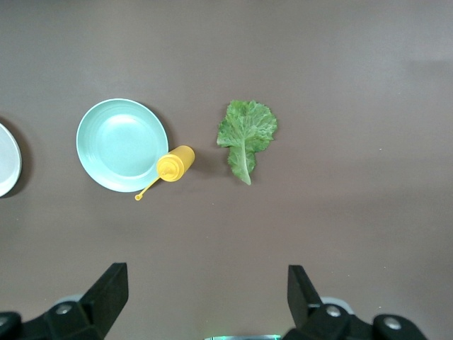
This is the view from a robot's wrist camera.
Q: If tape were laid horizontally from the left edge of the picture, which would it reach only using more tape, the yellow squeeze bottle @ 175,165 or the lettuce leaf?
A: The lettuce leaf.
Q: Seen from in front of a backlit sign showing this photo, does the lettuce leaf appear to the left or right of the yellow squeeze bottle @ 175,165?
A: Right.
